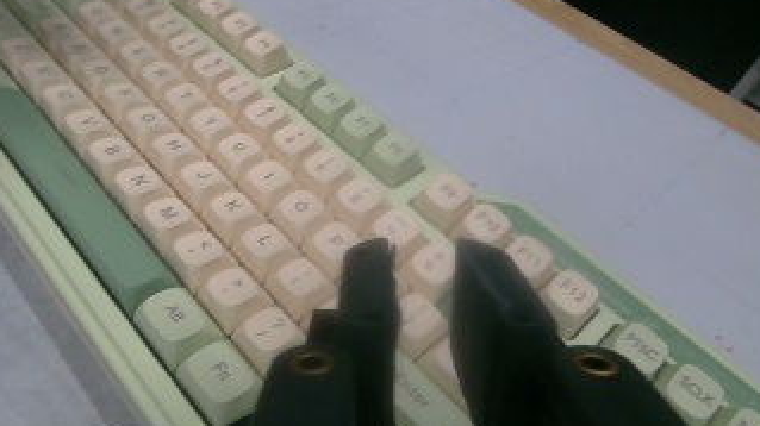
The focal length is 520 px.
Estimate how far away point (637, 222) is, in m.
0.263
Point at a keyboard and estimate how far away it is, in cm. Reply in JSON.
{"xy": [189, 170], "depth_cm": 18.5}
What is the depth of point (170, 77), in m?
0.215
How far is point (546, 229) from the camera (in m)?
0.198
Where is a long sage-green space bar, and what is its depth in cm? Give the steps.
Location: (134, 274)
Endpoints: (51, 209), (93, 178)
Apparent size = sqrt((93 - 51)**2 + (209 - 178)**2) = 52 px
Real size ~ 1.7 cm
Depth = focal length * real size / apparent size = 520 * 1.7 / 52 = 17.0 cm
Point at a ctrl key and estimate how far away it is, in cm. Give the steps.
Location: (217, 379)
Endpoints: (197, 403), (247, 363)
Apparent size = sqrt((247 - 197)**2 + (403 - 363)**2) = 64 px
Real size ~ 1.7 cm
Depth = focal length * real size / apparent size = 520 * 1.7 / 64 = 13.8 cm
